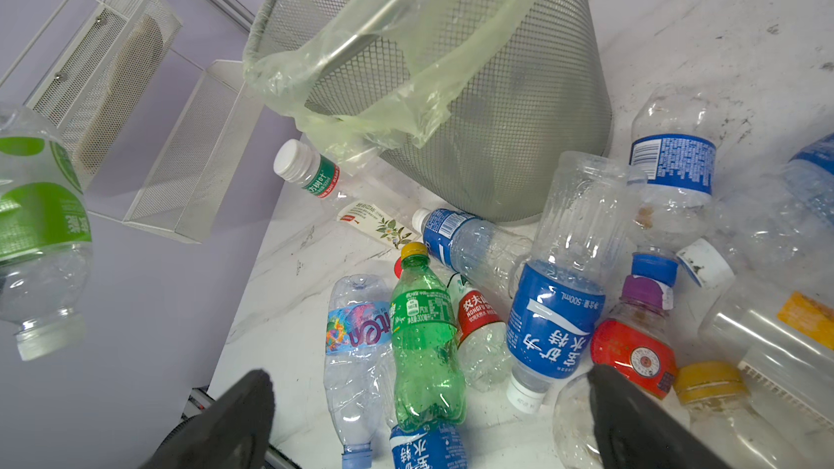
If this photo were flipped horizontally, left to right, would the green bottle at (430, 381) be on the right or left side of the blue-labelled bottle at (592, 205)? Return JSON.
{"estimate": "right"}

If the image were mirrored left-to-right, which side would the green bottle at (430, 381) be on relative to the blue-labelled bottle at (592, 205), left or right? Return JSON.
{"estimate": "right"}

If the photo were flipped upside down, which of the blue-labelled bottle at (592, 205) or the green bottle at (430, 381) would end up nearer the bottom edge? Return JSON.
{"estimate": "the blue-labelled bottle"}

In pixel coordinates with the origin at the top-left and y increasing downward, which has the larger y value: the blue-labelled bottle at (592, 205) or the green bottle at (430, 381)? Return JSON.
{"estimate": "the green bottle"}

